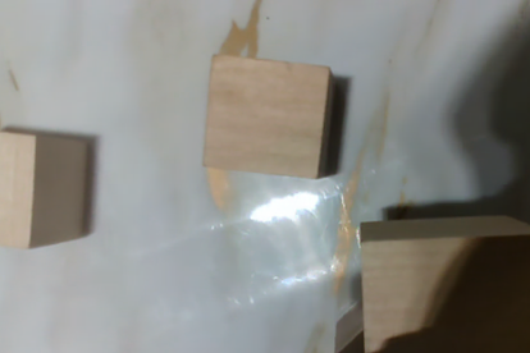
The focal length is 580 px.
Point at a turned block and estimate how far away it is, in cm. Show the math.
Position in the image: (8, 174)
Edge pixels: (3, 245), (12, 134)
Span in pixels = √((12 - 3)² + (245 - 134)²) = 111 px
Real span ≈ 4.9 cm
Distance from the camera = focal length × real span / span in pixels = 580 × 4.9 / 111 = 25.6 cm
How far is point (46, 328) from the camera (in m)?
0.31
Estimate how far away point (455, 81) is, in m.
0.29
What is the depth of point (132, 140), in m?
0.30
